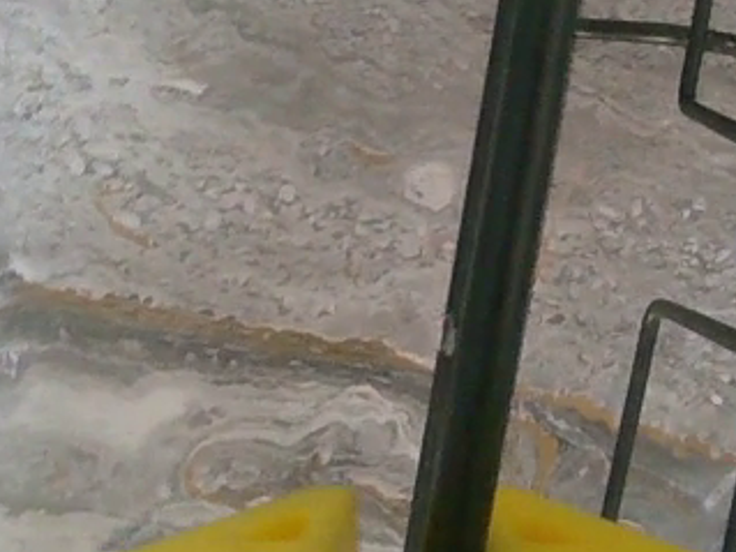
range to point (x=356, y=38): 0.180 m
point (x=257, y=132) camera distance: 0.182 m
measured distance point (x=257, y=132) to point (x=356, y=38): 0.028 m
